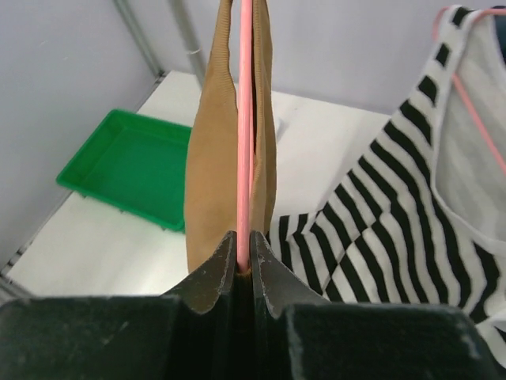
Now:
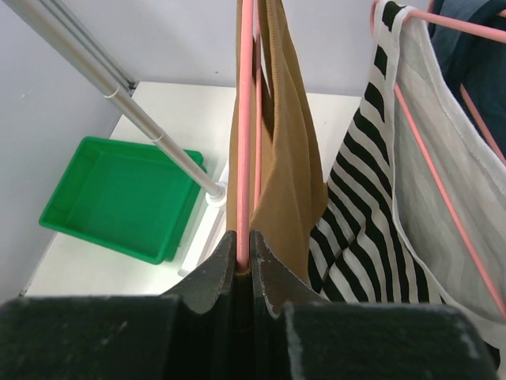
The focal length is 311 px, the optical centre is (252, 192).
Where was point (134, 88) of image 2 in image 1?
[163, 76]
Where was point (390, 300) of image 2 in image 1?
[414, 267]
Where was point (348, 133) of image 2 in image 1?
[390, 122]
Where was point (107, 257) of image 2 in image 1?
[119, 223]
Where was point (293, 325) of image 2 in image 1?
on the gripper
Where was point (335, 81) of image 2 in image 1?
[360, 94]
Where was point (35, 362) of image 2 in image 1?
on the gripper
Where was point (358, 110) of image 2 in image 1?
[406, 101]
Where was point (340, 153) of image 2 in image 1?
[376, 142]
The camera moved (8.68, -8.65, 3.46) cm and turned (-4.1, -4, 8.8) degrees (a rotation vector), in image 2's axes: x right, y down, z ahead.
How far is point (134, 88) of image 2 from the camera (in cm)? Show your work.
In image 1: (163, 76)
Lens distortion: small
With the camera's turn undone = (163, 76) rotated by (4.1, 4, -8.8) degrees = (165, 66)
Shift in x = 165 - 134 = 31 px
Pixels from centre = 165 - 252 = -87 px
Depth = (focal length * move right - pixels from centre * move ahead) / shift = (311 * 8.68 - (-87) * 3.46) / 31 = (2699.48 - (-301.02)) / 31 = 3000.5 / 31 = 96.8 cm
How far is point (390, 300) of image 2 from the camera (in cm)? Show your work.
In image 1: (414, 267)
Lens distortion: small
With the camera's turn undone = (414, 267) rotated by (4.1, 4, -8.8) degrees = (449, 219)
Shift in y = 219 - 300 = -81 px
Pixels from centre = 219 - 192 = 27 px
Depth = (focal length * move down - pixels from centre * move ahead) / shift = (311 * (-8.65) - 27 * 3.46) / (-81) = (-2690.15 - 93.42) / (-81) = -2783.57 / (-81) = 34.4 cm
